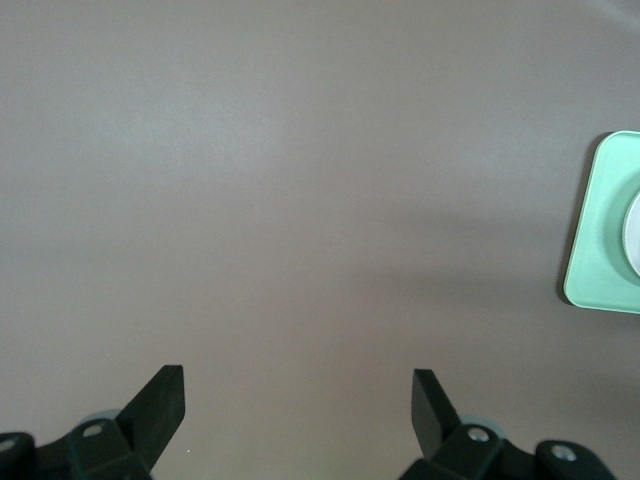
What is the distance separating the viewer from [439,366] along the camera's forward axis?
2.042ft

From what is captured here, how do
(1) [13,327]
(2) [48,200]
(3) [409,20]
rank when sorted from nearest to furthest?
(3) [409,20] < (2) [48,200] < (1) [13,327]

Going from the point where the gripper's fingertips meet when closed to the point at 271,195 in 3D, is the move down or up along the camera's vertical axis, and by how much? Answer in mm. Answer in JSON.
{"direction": "up", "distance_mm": 135}

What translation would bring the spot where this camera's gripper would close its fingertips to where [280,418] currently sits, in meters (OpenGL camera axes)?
(-0.061, -0.228, -0.478)

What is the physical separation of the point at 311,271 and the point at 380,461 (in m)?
0.35

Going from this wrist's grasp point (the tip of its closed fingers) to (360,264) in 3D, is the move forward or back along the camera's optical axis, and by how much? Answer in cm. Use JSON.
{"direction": "forward", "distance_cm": 42.9}

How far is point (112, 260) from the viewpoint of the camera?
23.52 inches

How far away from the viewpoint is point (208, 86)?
0.55 m

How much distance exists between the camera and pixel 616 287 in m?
0.59

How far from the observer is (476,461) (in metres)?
0.10

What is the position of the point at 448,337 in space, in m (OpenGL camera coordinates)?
(0.199, -0.148, -0.614)

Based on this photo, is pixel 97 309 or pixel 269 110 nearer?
pixel 269 110

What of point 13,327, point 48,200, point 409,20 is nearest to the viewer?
point 409,20

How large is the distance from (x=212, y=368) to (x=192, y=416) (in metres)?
0.10

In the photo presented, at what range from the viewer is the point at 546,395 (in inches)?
24.79

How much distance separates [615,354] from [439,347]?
28.4 cm

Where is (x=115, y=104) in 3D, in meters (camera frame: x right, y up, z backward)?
(-0.300, 0.202, -0.555)

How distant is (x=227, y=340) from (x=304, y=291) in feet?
0.49

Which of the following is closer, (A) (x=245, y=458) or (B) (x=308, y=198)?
(B) (x=308, y=198)

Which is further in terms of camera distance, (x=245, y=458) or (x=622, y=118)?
(x=245, y=458)

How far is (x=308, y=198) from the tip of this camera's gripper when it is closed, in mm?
433

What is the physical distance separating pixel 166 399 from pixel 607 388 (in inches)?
29.00

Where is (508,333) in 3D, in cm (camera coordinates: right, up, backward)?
(29.4, -14.2, -61.2)

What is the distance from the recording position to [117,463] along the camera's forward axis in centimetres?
8.9

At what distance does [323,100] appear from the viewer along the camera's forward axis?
552mm

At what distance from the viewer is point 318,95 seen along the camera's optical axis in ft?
1.81

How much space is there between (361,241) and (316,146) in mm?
155
